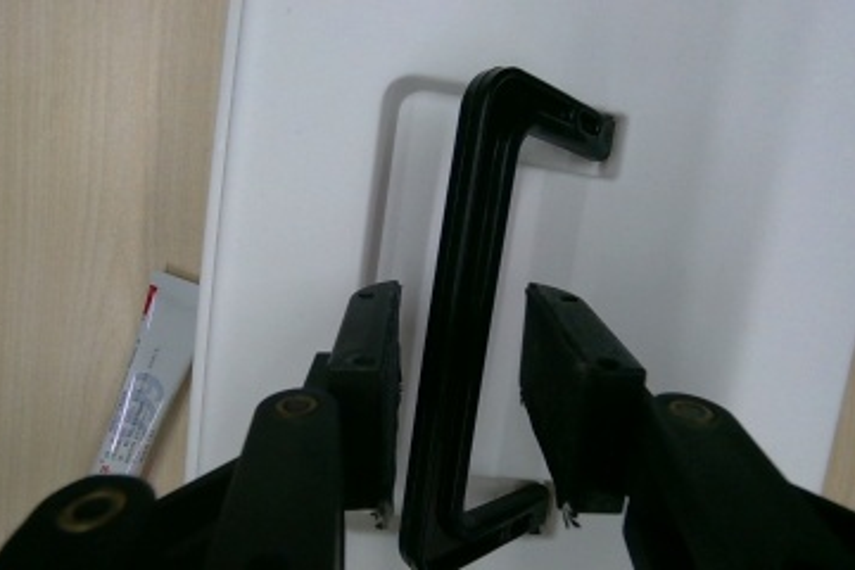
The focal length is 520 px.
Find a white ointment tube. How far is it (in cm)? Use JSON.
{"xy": [165, 345], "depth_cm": 24.3}
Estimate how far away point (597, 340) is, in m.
0.079
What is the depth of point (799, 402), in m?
0.142
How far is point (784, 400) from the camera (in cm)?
14.1
